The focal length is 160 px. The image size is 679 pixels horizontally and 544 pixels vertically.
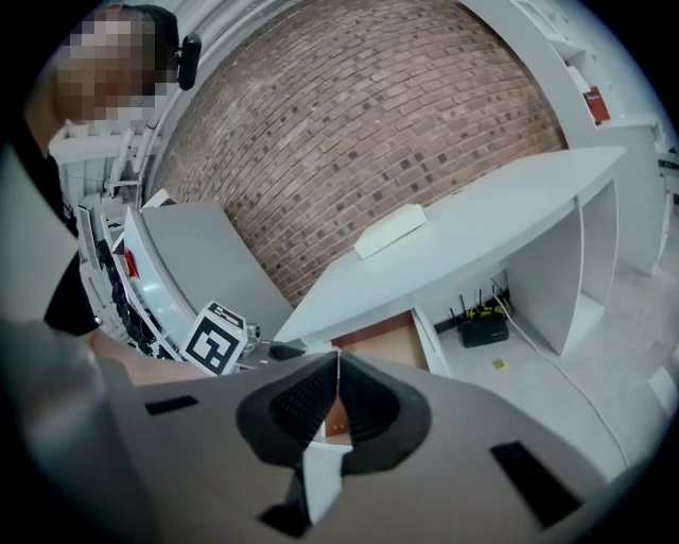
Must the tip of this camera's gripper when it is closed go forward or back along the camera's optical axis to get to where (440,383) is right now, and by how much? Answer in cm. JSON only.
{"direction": "back", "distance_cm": 4.6}

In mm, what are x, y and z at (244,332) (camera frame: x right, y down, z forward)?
(-119, 70, 169)

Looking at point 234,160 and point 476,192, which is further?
point 234,160

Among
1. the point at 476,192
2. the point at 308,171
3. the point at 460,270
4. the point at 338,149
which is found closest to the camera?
the point at 460,270

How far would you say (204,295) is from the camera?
1.818 ft

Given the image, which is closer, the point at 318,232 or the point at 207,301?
the point at 207,301

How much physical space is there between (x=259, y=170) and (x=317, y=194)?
0.392 m

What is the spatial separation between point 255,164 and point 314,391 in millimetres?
1081

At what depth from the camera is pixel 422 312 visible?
32.6 centimetres

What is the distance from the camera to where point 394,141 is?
0.604m

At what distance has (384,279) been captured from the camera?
32.1 cm

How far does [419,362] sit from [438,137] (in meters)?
0.925

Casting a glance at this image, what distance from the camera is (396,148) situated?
614 millimetres

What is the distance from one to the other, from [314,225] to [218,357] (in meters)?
0.783

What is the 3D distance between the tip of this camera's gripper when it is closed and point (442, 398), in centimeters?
7.4

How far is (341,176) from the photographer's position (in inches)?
28.14

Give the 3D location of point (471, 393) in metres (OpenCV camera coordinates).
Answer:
(0.055, 0.051, 0.048)

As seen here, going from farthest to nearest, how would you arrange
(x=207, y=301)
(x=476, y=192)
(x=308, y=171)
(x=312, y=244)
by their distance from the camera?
(x=312, y=244) → (x=308, y=171) → (x=207, y=301) → (x=476, y=192)

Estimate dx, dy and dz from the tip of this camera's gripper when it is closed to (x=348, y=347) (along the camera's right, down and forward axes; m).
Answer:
(0.024, 0.201, 0.410)

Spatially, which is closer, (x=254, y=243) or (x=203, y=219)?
(x=203, y=219)

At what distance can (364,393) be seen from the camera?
77mm

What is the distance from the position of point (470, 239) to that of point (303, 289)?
0.933 metres

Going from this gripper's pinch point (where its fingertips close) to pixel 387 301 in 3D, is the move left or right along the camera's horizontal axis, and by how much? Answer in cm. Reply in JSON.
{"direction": "right", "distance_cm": 7.9}

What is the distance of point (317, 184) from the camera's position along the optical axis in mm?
747

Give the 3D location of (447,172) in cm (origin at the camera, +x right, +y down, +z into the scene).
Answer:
(49.3, -48.1, 61.1)

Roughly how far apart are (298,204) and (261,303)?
0.576 metres

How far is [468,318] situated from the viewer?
0.801m
